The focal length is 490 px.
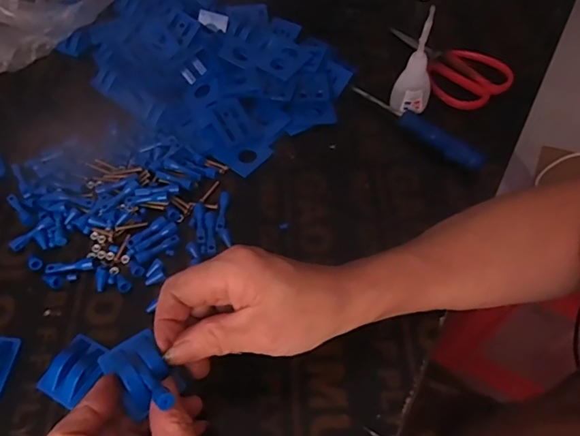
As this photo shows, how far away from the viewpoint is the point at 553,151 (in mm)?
866

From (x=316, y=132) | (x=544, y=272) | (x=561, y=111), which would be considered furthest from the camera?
(x=561, y=111)

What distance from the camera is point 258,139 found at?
1.507 ft

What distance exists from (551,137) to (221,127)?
148.3cm

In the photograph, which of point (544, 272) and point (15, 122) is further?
point (15, 122)

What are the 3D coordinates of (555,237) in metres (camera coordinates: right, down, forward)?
(0.178, 0.013, 0.329)

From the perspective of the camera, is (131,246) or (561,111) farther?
(561,111)

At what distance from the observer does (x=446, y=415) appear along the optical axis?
1.638ft

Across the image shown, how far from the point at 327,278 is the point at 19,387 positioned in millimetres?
228

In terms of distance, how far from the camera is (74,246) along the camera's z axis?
401 mm

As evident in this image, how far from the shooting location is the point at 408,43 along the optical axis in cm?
53.1

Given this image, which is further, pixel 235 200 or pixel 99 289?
pixel 235 200

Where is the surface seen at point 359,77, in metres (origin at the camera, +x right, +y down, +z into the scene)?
(0.074, -0.148, 0.517)

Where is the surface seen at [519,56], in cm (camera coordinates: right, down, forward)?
(23.7, -16.6, 50.7)

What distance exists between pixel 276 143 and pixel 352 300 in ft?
0.686

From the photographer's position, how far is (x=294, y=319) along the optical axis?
0.280 metres

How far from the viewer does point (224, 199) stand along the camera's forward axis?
0.419 metres

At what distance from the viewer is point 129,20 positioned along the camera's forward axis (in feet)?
1.831

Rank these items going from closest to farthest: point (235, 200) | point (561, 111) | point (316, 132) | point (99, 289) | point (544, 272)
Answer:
point (544, 272) → point (99, 289) → point (235, 200) → point (316, 132) → point (561, 111)

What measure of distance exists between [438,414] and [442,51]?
14.87 inches

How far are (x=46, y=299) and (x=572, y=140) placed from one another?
1.687 metres

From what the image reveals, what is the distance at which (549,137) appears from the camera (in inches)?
62.98

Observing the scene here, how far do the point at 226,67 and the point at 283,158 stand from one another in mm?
122
